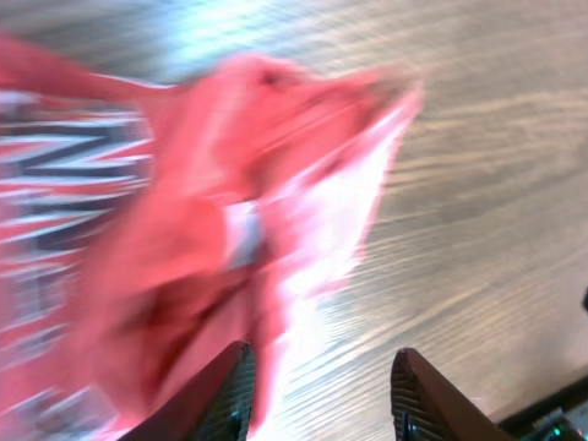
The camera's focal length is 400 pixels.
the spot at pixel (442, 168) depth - 29 centimetres
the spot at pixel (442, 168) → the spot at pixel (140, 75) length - 21 centimetres
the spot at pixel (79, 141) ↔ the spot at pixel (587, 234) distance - 44 centimetres
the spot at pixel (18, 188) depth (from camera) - 15 centimetres
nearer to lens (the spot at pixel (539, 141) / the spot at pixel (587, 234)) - The spot at pixel (539, 141)
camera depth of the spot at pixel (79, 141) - 15 centimetres
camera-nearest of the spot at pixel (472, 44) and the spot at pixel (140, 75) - The spot at pixel (140, 75)
